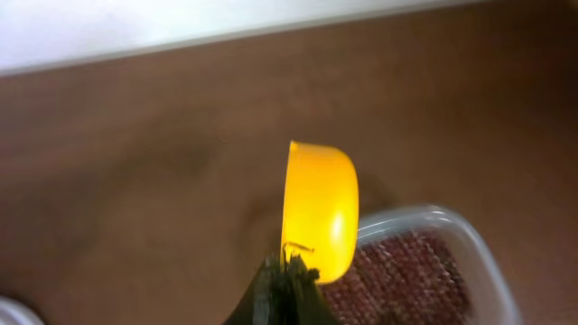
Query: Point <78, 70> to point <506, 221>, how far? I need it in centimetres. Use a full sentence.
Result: Measured in 3D, the distance from point <78, 70> to point <506, 221> is 52.8 centimetres.
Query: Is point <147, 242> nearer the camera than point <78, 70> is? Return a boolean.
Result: True
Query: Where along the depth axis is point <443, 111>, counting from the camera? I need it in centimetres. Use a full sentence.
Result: The distance from the camera to point <443, 111> is 36.4 centimetres.
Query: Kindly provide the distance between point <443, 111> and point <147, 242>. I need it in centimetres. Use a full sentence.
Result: Measured point to point, point <443, 111> and point <147, 242> are 37.1 centimetres apart.
